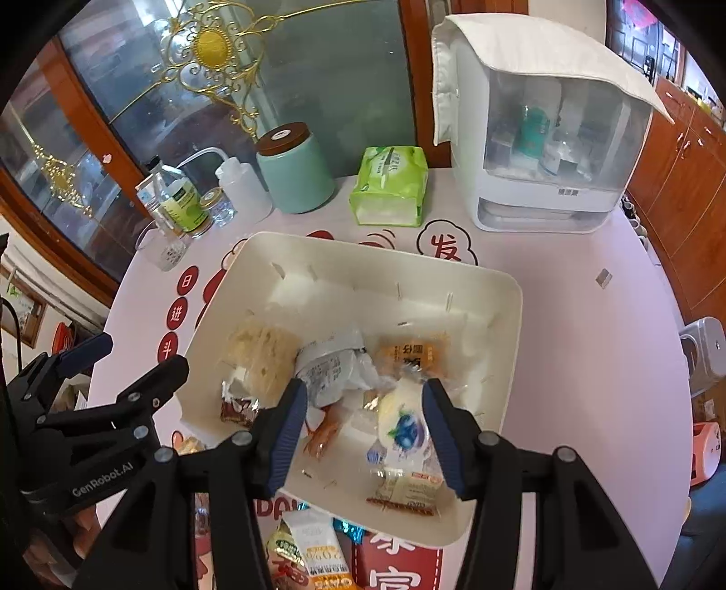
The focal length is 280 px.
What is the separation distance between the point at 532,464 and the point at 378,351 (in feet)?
0.711

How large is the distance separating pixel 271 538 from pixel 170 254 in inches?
20.99

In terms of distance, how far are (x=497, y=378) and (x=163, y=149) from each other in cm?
70.0

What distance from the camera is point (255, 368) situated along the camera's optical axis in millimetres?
272

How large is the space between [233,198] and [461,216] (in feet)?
1.256

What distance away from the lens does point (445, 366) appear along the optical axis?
0.831ft

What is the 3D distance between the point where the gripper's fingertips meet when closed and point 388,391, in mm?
112

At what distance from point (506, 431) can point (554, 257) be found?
10.05 inches

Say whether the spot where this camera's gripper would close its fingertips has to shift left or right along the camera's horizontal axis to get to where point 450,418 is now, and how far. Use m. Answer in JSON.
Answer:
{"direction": "right", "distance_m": 0.028}

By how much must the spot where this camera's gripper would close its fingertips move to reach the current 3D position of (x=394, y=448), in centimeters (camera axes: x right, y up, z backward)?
(2.5, -7.7, -8.2)

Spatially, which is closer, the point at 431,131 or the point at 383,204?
the point at 383,204

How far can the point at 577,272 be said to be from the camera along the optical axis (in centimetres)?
31.2

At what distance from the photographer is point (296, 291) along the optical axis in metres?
0.375

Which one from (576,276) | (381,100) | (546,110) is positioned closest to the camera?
(546,110)

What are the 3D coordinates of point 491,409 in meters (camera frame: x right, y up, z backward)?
(0.114, -0.087, -0.220)

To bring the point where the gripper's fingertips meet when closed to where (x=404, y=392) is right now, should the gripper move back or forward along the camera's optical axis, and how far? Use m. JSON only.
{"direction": "forward", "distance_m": 0.088}

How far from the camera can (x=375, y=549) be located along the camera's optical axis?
21.6cm

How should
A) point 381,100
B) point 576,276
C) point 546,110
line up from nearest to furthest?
point 546,110
point 576,276
point 381,100

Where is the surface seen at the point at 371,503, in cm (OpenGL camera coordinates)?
(0.7, -18.3, -22.1)

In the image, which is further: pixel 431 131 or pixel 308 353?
pixel 431 131

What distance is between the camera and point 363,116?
0.404 meters

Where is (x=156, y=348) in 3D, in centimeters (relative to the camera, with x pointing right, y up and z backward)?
(-36.4, -6.4, -38.6)

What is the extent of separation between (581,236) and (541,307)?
6.90 inches

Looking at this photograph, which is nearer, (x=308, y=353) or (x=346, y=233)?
(x=308, y=353)

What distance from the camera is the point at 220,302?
0.297 metres

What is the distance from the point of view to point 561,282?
311mm

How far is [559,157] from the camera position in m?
0.231
